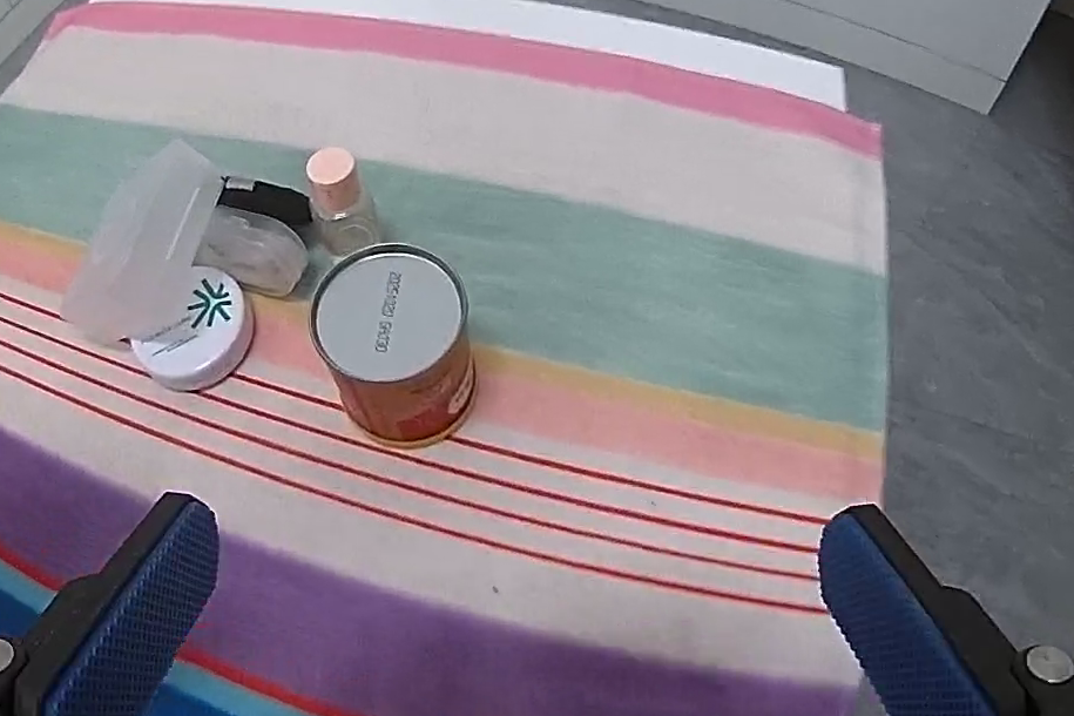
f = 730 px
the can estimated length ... 7.6 cm.
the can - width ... 5.0 cm.
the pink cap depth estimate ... 27.8 cm.
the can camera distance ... 24.6 cm.
